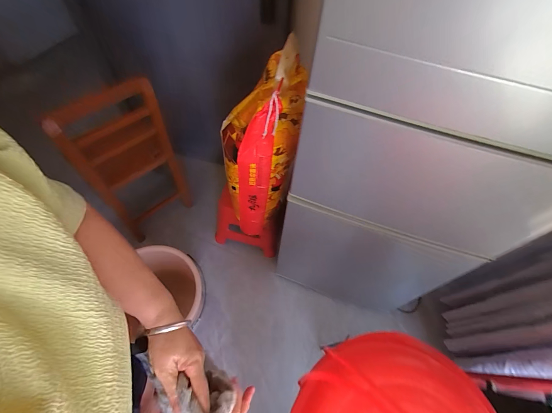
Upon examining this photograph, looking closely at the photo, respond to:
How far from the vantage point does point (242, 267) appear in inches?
51.79

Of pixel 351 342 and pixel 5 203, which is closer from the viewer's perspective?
pixel 5 203

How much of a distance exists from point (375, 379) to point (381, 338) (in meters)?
0.10

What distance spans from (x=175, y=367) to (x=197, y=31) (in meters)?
1.31

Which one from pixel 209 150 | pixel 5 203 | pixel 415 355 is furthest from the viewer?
pixel 209 150

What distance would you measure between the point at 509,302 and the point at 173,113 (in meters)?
1.55

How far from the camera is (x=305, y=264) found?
3.965 ft

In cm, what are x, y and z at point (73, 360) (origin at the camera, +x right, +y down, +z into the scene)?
(-16.5, 12.5, 22.2)

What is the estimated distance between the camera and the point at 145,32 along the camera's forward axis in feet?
3.96

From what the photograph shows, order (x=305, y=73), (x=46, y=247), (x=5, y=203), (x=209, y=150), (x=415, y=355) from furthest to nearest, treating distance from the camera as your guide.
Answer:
(x=209, y=150) → (x=305, y=73) → (x=415, y=355) → (x=46, y=247) → (x=5, y=203)

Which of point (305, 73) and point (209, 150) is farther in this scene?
point (209, 150)

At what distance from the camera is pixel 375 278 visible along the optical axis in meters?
1.11

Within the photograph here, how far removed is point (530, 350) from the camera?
2.503ft

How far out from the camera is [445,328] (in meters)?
1.10

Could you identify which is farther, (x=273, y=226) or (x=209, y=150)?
(x=209, y=150)

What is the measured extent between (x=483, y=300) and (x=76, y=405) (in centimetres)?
116.4

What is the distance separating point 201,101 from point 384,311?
4.307 ft

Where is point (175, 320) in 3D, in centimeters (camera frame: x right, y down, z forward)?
(-14.0, 16.0, 38.1)

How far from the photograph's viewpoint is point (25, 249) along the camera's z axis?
21.0 centimetres

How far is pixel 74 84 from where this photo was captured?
5.263 ft

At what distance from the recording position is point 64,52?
4.798 feet

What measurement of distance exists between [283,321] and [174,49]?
1317mm

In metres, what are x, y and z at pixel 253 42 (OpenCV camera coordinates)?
(-0.094, -0.685, 1.138)
